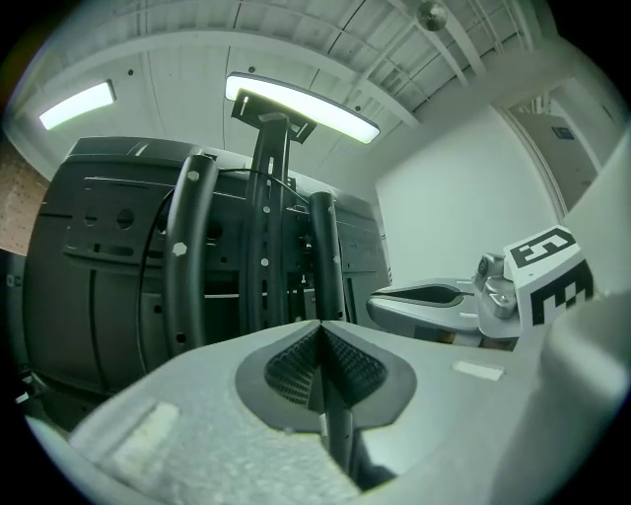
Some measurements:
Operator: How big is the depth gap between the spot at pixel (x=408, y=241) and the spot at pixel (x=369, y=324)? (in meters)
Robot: 0.798
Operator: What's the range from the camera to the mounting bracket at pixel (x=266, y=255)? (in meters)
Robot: 0.222
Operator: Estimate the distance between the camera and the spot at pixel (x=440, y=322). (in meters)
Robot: 0.085
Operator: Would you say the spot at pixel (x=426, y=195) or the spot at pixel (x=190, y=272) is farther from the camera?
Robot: spot at pixel (x=426, y=195)
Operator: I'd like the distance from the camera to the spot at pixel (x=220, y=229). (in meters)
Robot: 0.193
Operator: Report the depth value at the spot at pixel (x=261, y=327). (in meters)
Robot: 0.192
